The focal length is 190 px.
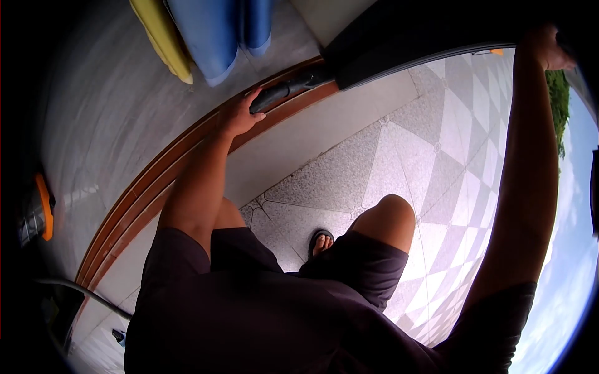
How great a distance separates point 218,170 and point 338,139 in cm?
47.1

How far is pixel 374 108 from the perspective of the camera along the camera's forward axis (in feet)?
2.281

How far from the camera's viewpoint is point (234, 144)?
563mm

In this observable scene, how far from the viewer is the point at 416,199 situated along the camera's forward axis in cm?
90.3

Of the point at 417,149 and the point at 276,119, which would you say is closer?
the point at 276,119

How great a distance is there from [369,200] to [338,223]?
167mm

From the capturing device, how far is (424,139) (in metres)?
0.817

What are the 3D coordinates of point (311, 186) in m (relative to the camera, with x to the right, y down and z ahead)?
(-0.002, -0.031, 0.696)

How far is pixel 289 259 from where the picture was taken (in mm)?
750

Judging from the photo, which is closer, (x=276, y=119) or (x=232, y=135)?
(x=232, y=135)

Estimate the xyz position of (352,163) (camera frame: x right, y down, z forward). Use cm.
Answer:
(15.8, -12.0, 72.6)

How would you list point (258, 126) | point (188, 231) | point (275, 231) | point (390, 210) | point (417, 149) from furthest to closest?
point (417, 149), point (275, 231), point (258, 126), point (390, 210), point (188, 231)

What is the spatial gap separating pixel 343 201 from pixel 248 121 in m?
0.482

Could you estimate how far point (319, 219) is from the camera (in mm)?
739

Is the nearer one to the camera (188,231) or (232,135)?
(188,231)

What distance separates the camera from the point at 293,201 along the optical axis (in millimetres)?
688

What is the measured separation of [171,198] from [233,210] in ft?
0.554

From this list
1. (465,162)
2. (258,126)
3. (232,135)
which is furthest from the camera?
(465,162)

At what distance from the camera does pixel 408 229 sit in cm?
42.1

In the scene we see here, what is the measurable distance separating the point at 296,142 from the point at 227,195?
11.63 inches

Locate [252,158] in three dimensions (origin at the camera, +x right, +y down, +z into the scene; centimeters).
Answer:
(-19.1, -11.7, 59.8)

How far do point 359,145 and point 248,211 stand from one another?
0.483 m

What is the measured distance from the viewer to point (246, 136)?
1.881ft
